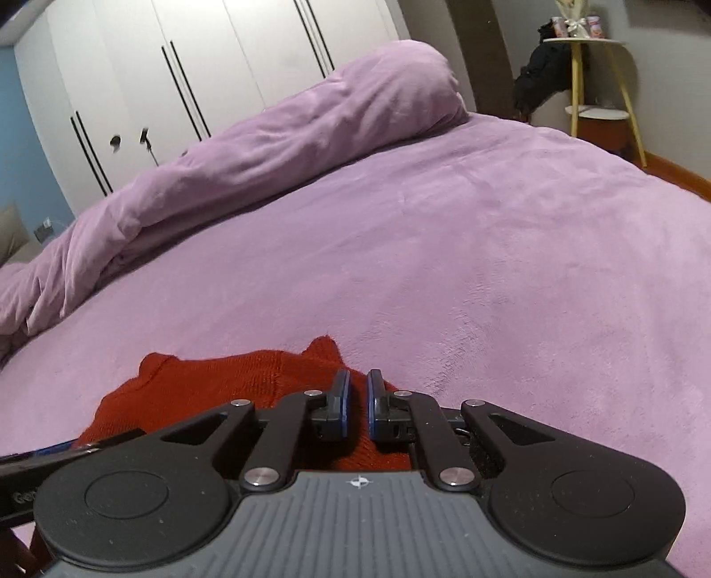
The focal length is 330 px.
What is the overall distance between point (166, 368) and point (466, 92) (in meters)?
3.538

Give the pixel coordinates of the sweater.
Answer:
(213, 383)

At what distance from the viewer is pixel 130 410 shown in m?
0.146

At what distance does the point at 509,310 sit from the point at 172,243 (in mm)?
634

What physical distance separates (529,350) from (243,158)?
543mm

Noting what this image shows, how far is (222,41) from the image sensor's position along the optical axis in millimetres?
1275

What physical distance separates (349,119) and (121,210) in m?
0.485

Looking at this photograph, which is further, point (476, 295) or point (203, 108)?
point (203, 108)

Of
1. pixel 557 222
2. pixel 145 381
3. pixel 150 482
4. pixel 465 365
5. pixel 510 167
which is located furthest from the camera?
pixel 510 167

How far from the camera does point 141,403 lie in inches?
6.02

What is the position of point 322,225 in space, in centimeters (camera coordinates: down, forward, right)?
(-8.2, 34.8, -4.0)

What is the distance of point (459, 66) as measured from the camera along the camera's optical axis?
260.0 centimetres

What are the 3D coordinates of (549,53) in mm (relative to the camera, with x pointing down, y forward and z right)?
(-1374, 1222, 1049)

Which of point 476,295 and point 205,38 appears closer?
point 476,295

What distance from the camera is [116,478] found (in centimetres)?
4.6

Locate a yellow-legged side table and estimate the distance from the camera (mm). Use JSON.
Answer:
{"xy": [576, 85], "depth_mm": 1090}

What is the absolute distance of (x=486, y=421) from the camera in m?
0.079

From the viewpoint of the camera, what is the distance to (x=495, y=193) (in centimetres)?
27.2

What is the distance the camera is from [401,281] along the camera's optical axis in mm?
220
